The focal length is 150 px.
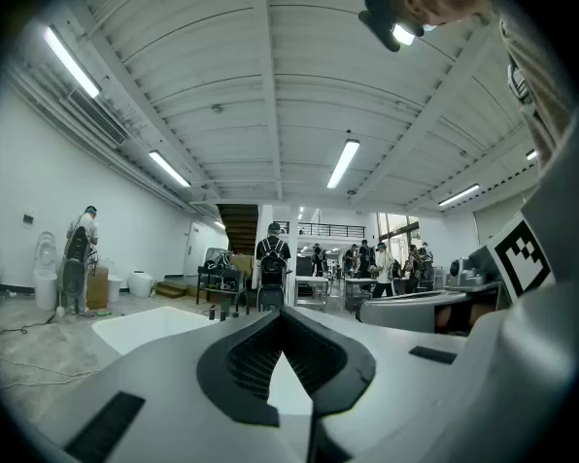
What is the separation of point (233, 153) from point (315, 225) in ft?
13.375

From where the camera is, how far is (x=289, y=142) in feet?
6.837

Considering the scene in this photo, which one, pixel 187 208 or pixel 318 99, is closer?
pixel 318 99

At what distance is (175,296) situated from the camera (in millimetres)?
2724

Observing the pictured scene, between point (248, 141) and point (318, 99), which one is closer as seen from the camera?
point (318, 99)

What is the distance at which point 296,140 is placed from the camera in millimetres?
2041

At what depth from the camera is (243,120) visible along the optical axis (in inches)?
66.25

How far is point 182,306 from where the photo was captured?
7.720 feet

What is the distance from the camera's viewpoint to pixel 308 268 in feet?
12.108

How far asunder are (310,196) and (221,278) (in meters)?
3.121

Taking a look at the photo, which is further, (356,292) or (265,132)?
(356,292)

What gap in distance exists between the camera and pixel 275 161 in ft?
7.484

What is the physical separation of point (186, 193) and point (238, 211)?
5.358ft

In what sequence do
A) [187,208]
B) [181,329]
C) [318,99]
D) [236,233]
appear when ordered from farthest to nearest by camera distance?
1. [236,233]
2. [187,208]
3. [318,99]
4. [181,329]

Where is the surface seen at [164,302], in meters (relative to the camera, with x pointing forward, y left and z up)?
(2.286, 2.585, -1.477)

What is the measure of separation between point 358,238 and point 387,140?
4221mm

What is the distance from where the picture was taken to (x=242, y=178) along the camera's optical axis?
10.144 feet

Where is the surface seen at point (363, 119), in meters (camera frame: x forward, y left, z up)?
(1.547, -0.981, 1.462)

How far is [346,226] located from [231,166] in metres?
4.598

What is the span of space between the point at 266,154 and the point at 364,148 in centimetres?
164.1

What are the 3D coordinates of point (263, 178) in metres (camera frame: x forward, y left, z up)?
(3.083, 0.558, 1.176)

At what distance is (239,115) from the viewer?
62.99 inches

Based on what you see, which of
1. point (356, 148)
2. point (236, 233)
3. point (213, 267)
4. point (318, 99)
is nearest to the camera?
point (318, 99)
